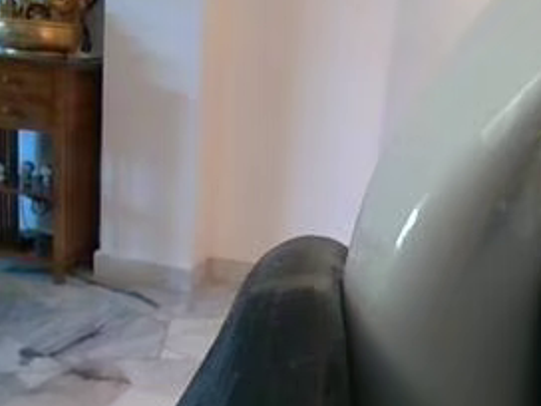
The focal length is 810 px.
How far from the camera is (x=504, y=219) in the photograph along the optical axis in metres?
0.07

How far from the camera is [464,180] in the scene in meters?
0.07

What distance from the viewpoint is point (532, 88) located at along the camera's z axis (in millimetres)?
70

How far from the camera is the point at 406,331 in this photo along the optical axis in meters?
0.07

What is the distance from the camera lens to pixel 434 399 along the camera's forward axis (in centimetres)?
7.1
